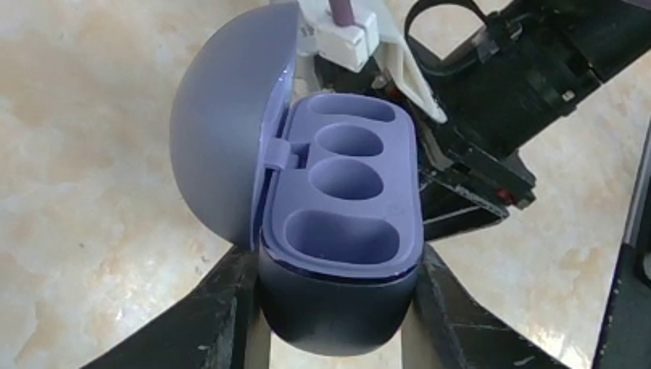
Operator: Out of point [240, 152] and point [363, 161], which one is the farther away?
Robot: point [363, 161]
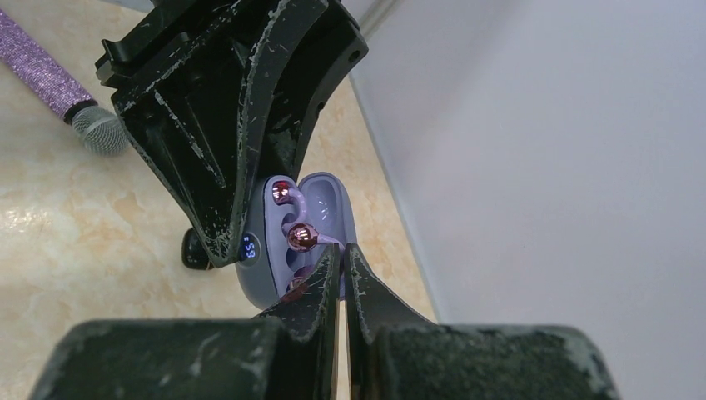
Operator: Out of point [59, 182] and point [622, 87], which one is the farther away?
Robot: point [622, 87]
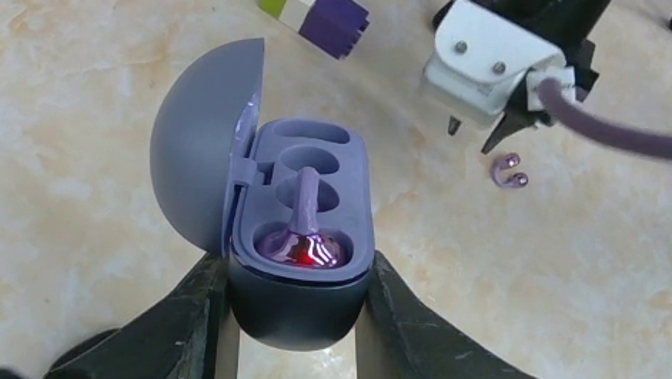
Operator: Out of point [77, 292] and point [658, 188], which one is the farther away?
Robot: point [658, 188]
